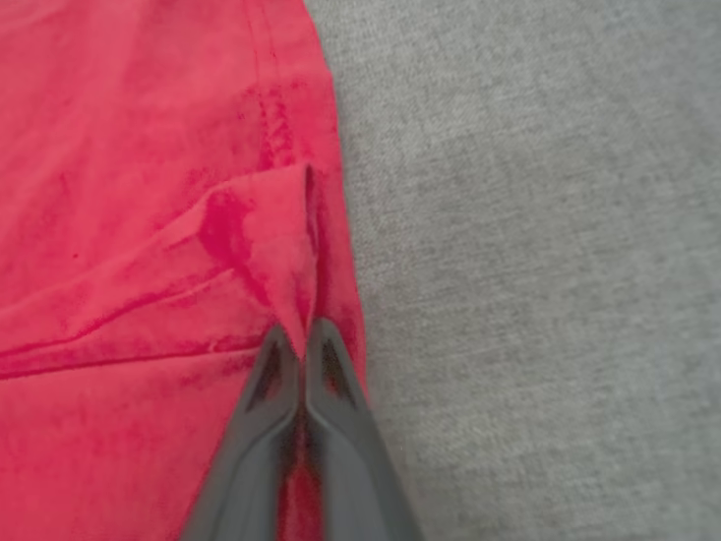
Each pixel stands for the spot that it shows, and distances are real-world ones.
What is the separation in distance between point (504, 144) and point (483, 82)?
0.019 m

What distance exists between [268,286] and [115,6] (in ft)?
0.370

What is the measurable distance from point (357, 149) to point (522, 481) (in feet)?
0.258

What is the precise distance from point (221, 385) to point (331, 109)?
71mm

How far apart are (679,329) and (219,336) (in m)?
0.087

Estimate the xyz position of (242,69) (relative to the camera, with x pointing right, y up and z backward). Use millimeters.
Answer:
(-30, 52, -122)

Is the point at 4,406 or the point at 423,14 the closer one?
the point at 4,406

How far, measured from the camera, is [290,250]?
9.7cm

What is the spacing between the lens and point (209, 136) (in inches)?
4.55

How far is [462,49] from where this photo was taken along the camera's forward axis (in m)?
0.128

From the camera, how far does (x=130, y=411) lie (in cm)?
9.7

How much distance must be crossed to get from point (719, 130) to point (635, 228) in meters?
0.030

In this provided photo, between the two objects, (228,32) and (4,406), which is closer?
(4,406)

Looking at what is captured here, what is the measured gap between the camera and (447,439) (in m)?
0.095

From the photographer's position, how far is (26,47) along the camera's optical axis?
142mm

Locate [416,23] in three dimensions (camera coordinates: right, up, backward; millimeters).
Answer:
(15, 68, -135)

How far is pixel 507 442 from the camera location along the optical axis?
0.094 meters

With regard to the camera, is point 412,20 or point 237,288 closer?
point 237,288

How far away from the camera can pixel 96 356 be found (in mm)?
102

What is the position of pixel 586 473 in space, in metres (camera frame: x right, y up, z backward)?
(0.039, -0.035, -0.091)

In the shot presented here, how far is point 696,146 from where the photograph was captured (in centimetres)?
11.0
